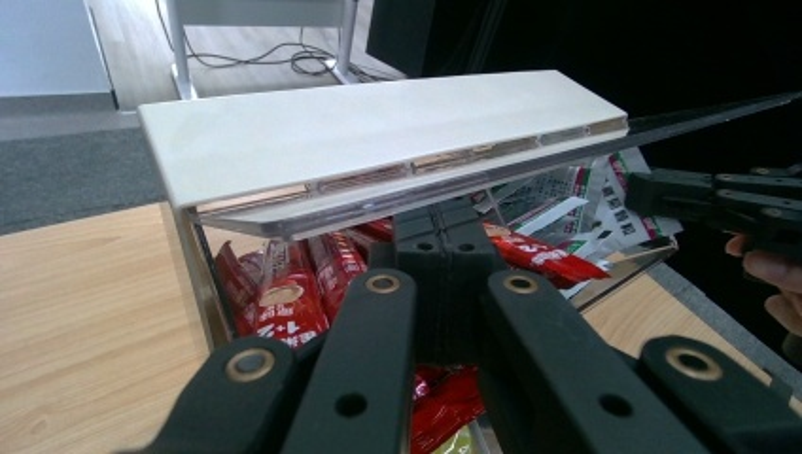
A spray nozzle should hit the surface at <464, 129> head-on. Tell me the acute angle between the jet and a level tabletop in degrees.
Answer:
89 deg
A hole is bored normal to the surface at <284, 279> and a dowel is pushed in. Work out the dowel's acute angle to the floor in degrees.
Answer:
57 deg
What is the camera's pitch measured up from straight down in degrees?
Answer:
48 deg
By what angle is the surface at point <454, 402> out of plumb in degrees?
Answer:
83 deg
